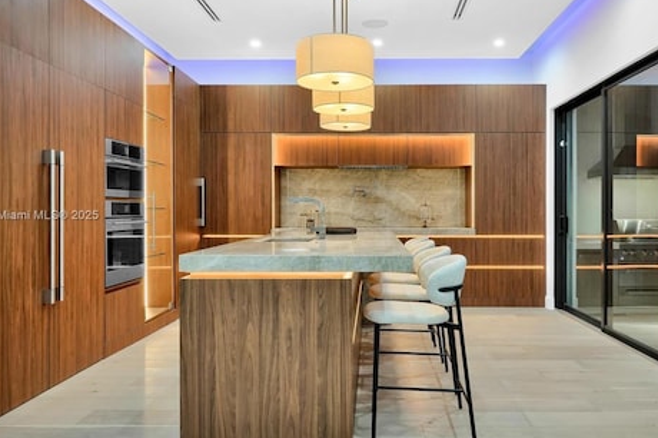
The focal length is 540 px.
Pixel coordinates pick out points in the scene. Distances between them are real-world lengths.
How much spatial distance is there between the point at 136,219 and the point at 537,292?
4607mm

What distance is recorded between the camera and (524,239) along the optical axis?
6.47 meters

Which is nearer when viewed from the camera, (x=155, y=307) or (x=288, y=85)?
(x=155, y=307)

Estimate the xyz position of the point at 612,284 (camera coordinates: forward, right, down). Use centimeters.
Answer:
(484, 265, 61)

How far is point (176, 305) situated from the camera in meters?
6.01

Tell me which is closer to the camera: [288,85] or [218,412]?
[218,412]

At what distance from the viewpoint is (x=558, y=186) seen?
6274mm

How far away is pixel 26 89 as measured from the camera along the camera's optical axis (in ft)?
11.3

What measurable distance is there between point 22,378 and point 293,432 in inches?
73.4

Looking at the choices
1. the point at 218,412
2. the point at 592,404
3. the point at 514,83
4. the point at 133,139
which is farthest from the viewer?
the point at 514,83

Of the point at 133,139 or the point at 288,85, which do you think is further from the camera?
the point at 288,85

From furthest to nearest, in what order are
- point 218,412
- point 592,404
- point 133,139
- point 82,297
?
point 133,139 → point 82,297 → point 592,404 → point 218,412

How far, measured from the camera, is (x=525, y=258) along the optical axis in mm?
6471

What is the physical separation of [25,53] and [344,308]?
2555mm

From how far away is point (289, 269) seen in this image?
7.95 ft

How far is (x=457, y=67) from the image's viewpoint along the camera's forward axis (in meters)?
7.19

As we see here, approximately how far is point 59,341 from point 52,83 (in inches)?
67.6

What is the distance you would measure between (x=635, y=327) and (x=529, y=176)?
8.25 feet

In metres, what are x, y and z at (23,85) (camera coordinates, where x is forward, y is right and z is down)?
(3.42, -1.84, -0.81)

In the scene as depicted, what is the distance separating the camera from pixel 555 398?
10.7ft

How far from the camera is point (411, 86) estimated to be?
6.63 m

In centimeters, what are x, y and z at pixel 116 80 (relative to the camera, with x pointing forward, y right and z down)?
(457, -173, -113)

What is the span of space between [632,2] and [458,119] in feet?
8.39
